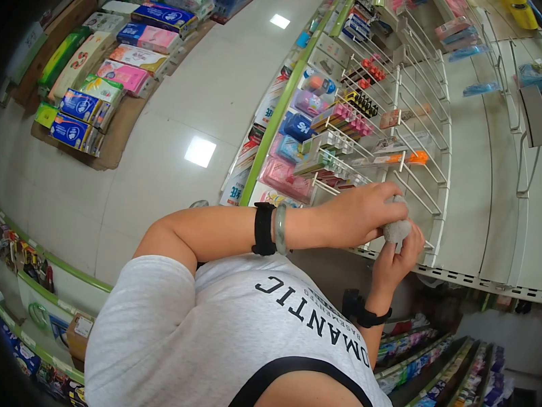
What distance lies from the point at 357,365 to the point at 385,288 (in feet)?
0.499

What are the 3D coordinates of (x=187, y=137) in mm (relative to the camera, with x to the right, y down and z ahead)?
(-539, -413, 1196)

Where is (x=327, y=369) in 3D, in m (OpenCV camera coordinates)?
(0.054, 0.178, 0.163)

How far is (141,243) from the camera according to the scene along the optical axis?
9.37 inches

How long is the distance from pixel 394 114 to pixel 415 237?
1.629 feet

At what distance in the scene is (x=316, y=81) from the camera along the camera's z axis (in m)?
0.913

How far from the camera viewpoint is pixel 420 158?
0.382 meters

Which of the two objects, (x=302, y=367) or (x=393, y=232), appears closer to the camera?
(x=302, y=367)

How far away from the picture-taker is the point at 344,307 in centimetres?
37.0

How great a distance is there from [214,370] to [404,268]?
0.311 metres

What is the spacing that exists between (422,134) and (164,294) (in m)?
0.681

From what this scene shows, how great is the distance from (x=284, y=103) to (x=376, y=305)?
36.93 inches

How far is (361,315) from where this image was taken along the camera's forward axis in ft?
1.105

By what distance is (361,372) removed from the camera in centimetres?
18.0

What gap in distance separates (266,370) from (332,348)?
0.366ft

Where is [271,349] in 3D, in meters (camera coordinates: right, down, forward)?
(-0.003, 0.133, 0.156)

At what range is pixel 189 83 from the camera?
3.858ft

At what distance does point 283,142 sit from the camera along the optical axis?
88.5 centimetres

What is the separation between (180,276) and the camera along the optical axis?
0.655ft
